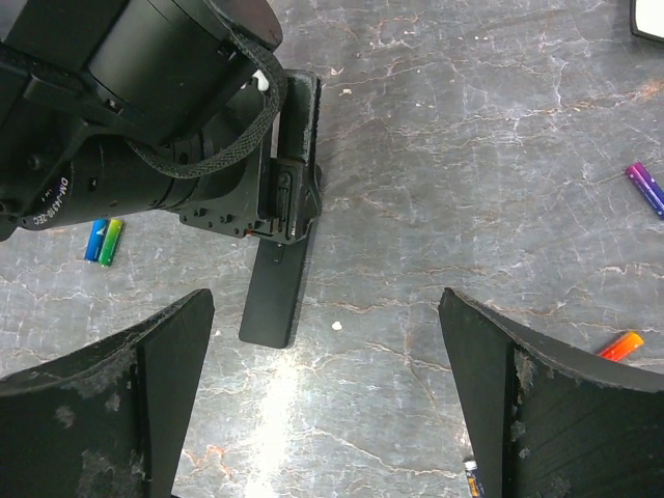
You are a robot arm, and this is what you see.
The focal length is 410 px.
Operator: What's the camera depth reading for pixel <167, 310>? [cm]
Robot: 12.3 centimetres
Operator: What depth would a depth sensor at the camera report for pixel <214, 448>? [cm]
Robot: 30.6 centimetres
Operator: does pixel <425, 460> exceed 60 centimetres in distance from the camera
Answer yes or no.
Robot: no
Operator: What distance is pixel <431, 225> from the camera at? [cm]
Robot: 31.1 centimetres
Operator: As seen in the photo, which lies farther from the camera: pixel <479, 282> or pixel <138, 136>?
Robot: pixel <479, 282>
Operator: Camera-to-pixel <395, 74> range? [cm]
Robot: 35.0 centimetres
